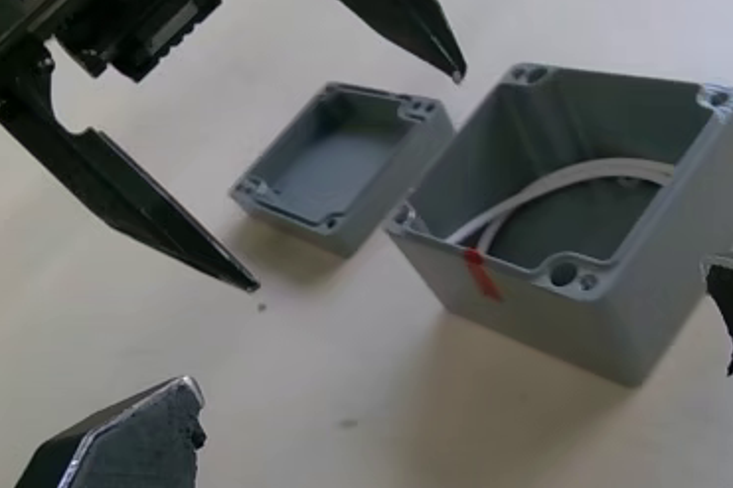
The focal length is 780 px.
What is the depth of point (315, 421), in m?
0.26
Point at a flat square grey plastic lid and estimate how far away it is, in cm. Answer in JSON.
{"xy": [340, 164], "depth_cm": 34.2}
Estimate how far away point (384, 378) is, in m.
0.26
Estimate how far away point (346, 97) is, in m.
0.35
